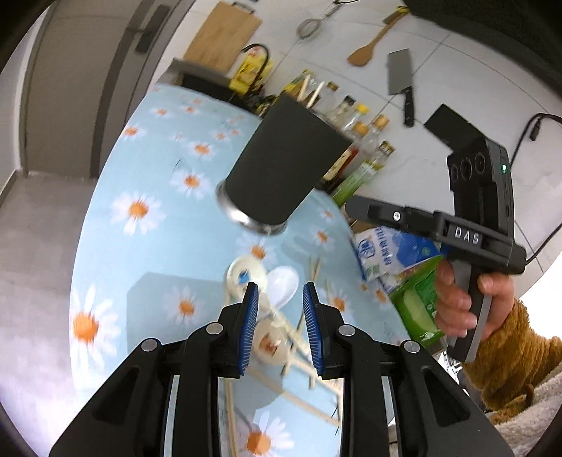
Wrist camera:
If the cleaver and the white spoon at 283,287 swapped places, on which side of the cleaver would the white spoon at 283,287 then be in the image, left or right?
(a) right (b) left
(a)
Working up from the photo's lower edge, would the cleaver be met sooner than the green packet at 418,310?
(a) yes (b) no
(b)
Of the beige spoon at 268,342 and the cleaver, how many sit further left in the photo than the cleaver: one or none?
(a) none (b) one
(b)
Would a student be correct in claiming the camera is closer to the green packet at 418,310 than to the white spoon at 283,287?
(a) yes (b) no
(b)
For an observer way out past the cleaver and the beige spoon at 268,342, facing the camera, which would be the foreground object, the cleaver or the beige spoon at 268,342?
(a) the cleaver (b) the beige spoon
(a)
